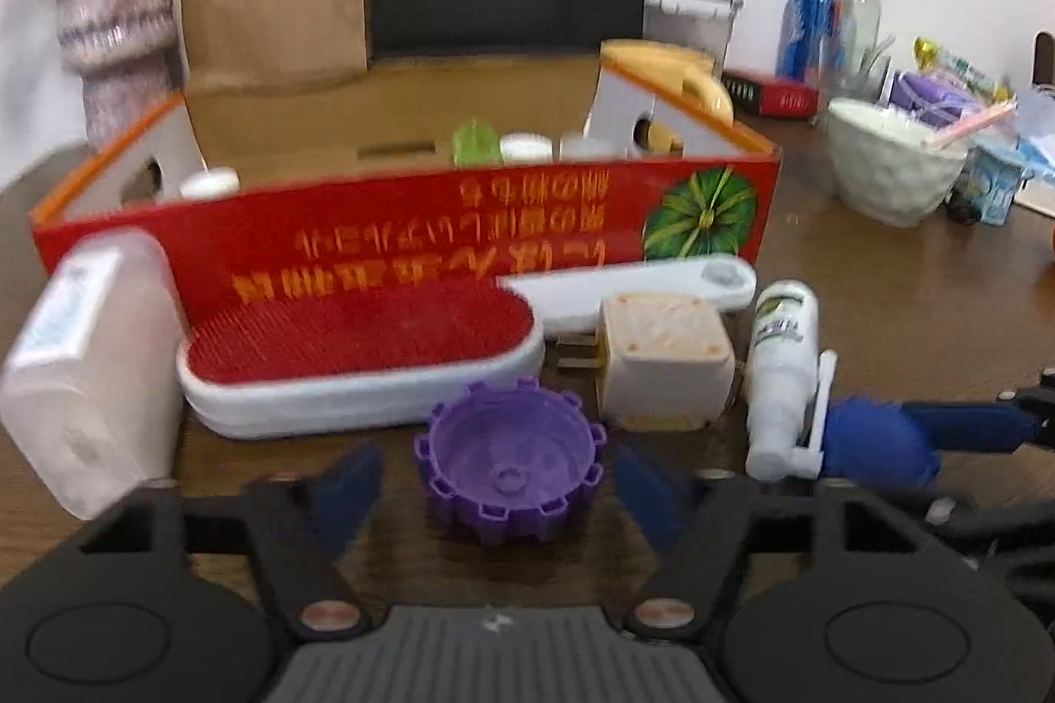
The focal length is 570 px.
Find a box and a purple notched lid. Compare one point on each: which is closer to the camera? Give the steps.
Box: at (356, 197), depth ≈ 20.0 cm
Purple notched lid: at (509, 462), depth ≈ 15.7 cm
Compare the depths: 15.7 < 20.0
Answer: purple notched lid
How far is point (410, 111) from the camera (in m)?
0.405
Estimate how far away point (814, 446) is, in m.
0.161
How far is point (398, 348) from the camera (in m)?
0.186
